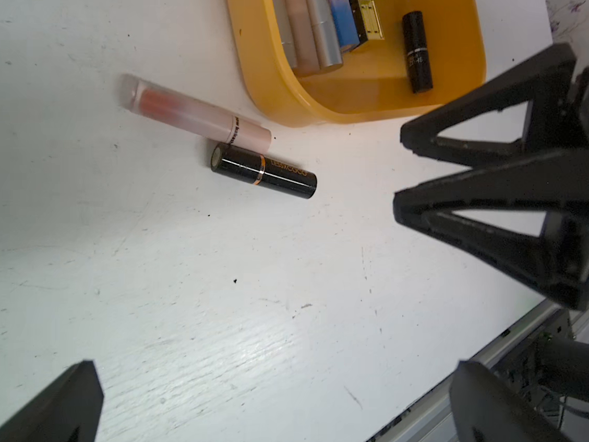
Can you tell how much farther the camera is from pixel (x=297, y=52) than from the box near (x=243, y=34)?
Depth difference is 0.034 meters.
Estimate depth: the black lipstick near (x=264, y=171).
Roughly 0.236 meters.
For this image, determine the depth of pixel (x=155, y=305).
About 0.214 meters from the camera.
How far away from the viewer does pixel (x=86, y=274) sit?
It's about 0.193 meters away.
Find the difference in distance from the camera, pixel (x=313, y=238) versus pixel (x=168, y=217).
About 0.065 meters further away.
